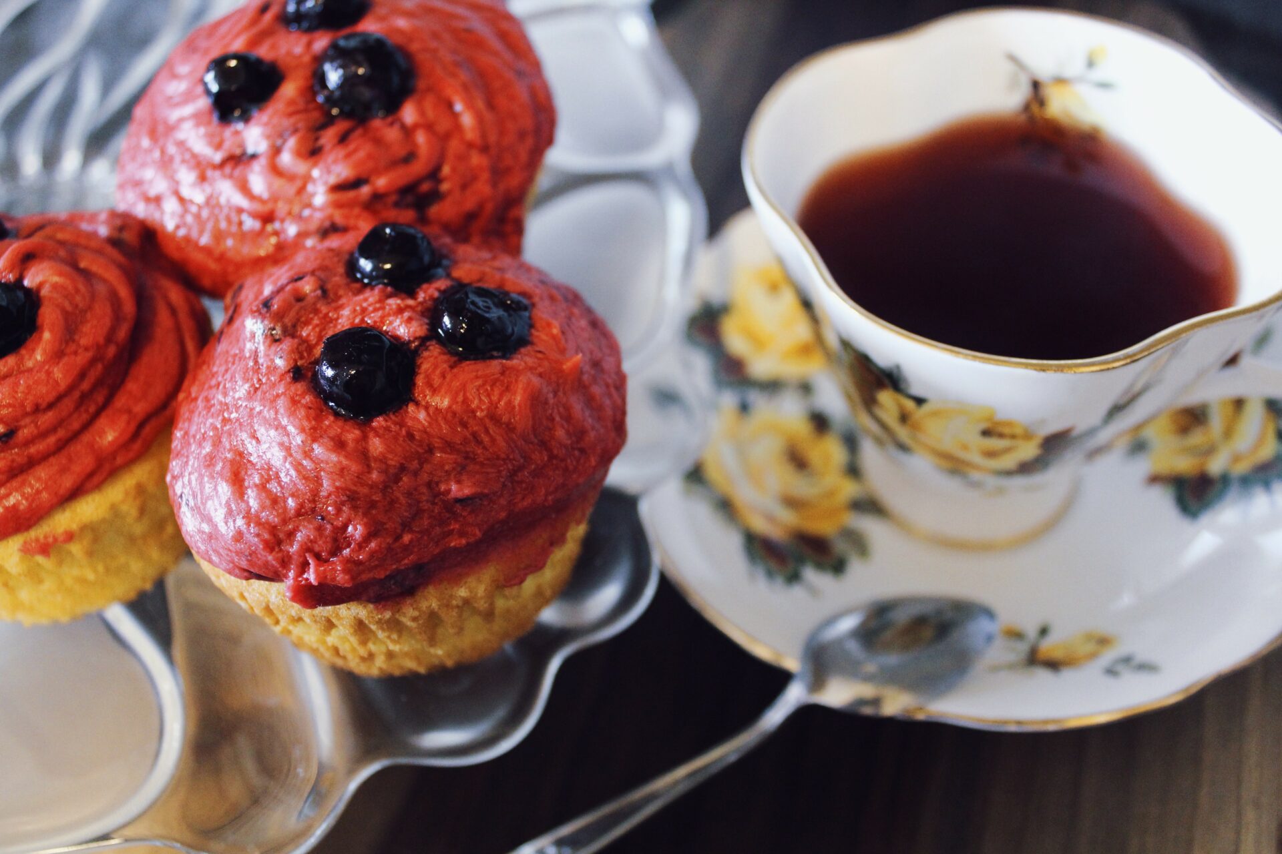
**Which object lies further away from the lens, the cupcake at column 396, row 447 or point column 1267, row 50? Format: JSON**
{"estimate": "point column 1267, row 50"}

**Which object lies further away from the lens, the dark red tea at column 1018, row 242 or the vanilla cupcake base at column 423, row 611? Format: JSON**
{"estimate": "dark red tea"}

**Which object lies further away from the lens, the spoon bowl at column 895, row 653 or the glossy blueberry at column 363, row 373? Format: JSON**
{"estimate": "spoon bowl"}

